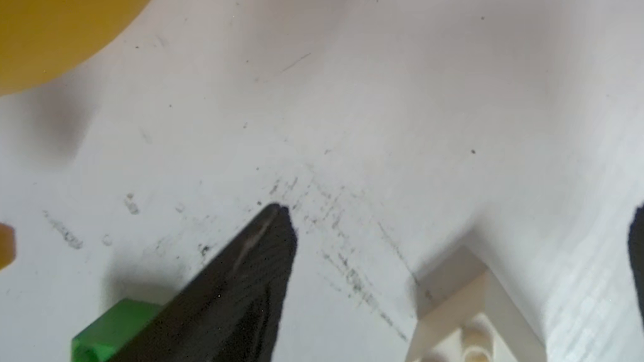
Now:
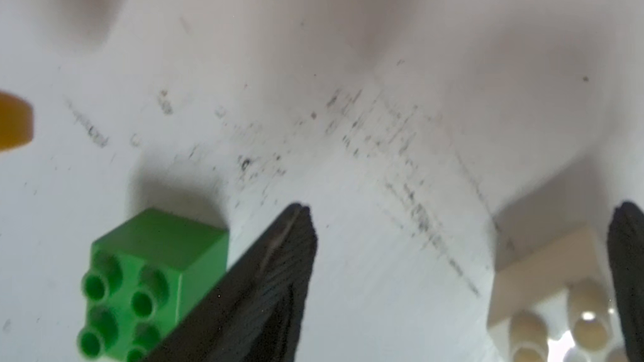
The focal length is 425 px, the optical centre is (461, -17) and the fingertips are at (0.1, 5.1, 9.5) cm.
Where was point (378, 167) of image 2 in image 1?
[316, 241]
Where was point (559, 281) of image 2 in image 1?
[456, 323]
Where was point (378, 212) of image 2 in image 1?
[319, 279]
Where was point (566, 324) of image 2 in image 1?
[460, 359]
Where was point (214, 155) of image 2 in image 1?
[177, 246]
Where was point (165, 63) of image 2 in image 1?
[130, 170]
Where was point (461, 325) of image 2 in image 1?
out of view
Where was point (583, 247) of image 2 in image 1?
[479, 291]
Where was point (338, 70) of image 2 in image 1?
[276, 162]
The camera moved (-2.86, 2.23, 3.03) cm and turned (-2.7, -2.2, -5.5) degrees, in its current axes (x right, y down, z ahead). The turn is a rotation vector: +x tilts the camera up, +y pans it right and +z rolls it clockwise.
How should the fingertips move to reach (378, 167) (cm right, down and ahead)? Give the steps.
Match in image 1: (316, 241)
Lens distortion: small
Corrected for the turn = (316, 241) rotated by (2.7, 2.2, 5.5) degrees = (315, 198)
Parallax in x = 315 − 378 = -63 px
Pixels from centre = 315 − 461 = -146 px
Depth = (focal length × move right − pixels from centre × move ahead) ÷ parallax = (425 × (-2.86) − (-146) × 3.03) ÷ (-63) = (-1215.5 − (-442.38)) ÷ (-63) = -773.12 ÷ (-63) = 12.3 cm
Right of the camera ≈ -2.4 cm
Down from the camera ≈ 5.0 cm
From the fingertips = (right, down, depth) − fingertips = (-2.4, 5.0, 12.3) − (0.1, 5.1, 9.5) = (-2.5, -0.1, 2.8) cm
Would the fingertips close on that exact spot? no
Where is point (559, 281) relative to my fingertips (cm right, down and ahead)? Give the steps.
Match in image 1: (456, 323)
Lens distortion: small
Corrected for the turn = (456, 323) rotated by (2.7, 2.2, 5.5) degrees = (442, 290)
Parallax in x = 442 − 559 = -117 px
Pixels from centre = 442 − 461 = -19 px
Depth = (focal length × move right − pixels from centre × move ahead) ÷ parallax = (425 × (-2.86) − (-19) × 3.03) ÷ (-117) = (-1215.5 − (-57.57)) ÷ (-117) = -1157.93 ÷ (-117) = 9.9 cm
Right of the camera ≈ 2.3 cm
Down from the camera ≈ 6.5 cm
From the fingertips = (right, down, depth) − fingertips = (2.3, 6.5, 9.9) − (0.1, 5.1, 9.5) = (2.2, 1.4, 0.4) cm
Would the fingertips close on that exact spot? maybe
